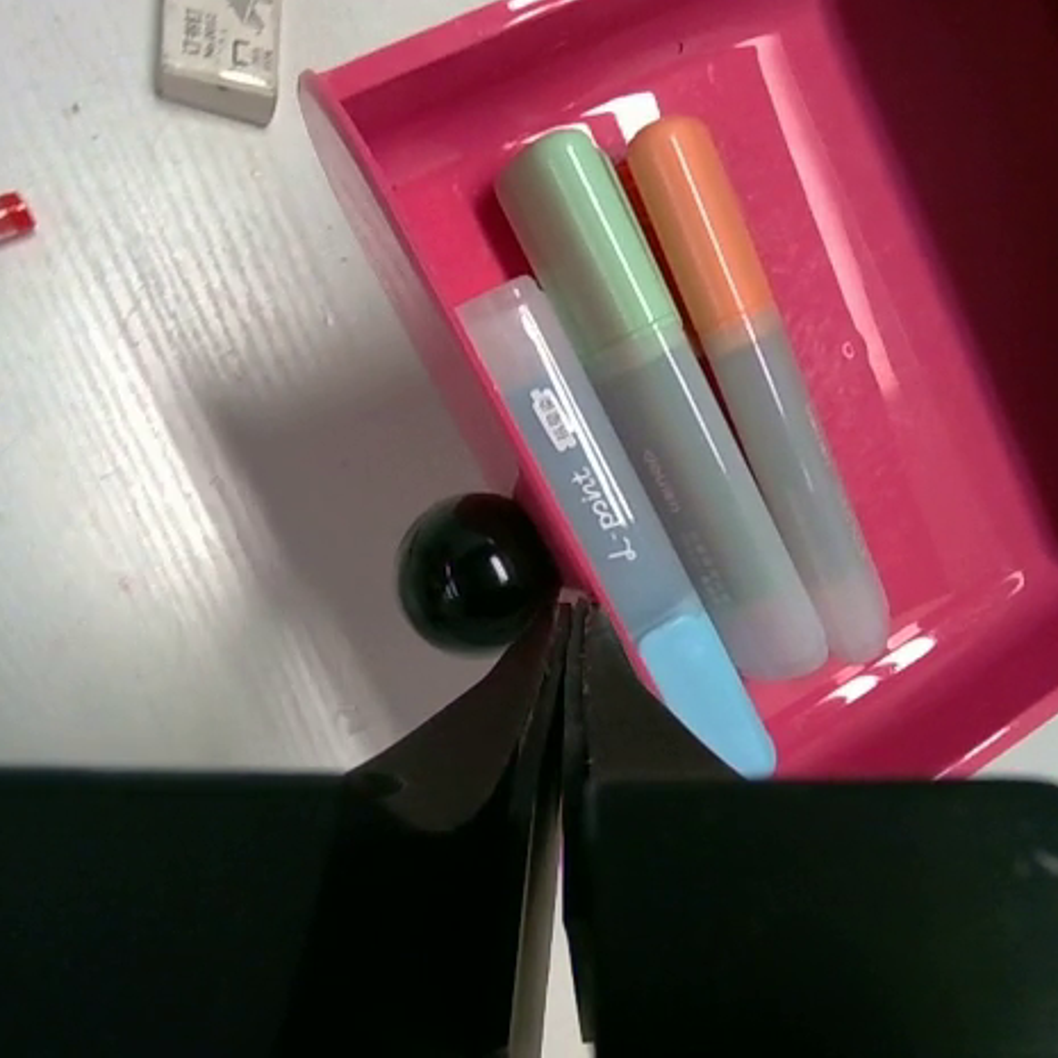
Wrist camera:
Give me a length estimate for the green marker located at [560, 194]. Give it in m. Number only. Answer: 0.117
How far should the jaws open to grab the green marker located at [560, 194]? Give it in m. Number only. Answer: 0.020
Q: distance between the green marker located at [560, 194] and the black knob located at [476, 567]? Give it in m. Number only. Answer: 0.070
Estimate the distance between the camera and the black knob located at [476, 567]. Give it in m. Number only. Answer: 0.155
